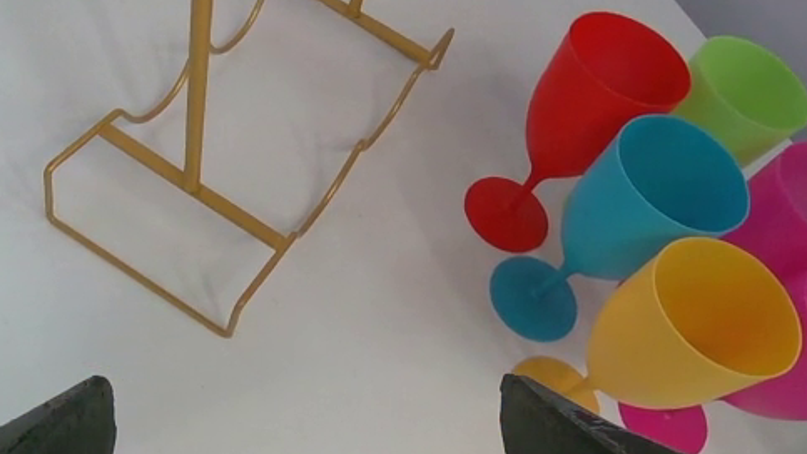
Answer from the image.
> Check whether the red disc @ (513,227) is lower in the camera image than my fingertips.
no
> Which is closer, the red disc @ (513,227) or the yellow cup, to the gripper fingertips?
yellow cup
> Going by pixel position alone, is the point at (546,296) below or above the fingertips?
above
